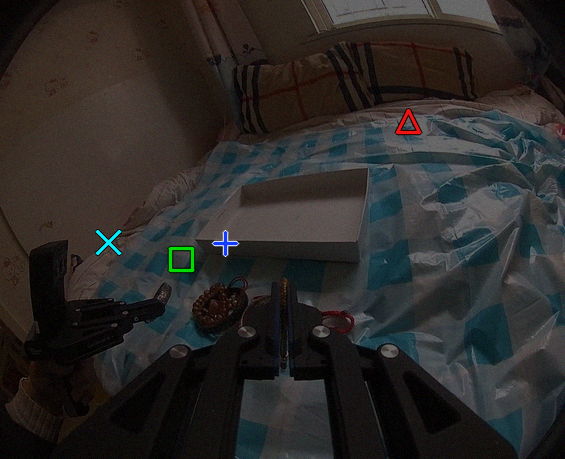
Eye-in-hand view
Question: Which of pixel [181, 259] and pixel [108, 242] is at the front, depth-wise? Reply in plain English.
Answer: Pixel [181, 259], I think.

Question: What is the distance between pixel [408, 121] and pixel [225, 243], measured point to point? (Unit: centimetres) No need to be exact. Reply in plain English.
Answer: approx 67 cm

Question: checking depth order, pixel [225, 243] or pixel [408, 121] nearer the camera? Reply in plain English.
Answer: Pixel [225, 243] is nearer the lens.

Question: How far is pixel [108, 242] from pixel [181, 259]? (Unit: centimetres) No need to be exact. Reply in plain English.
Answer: 43 cm or so.

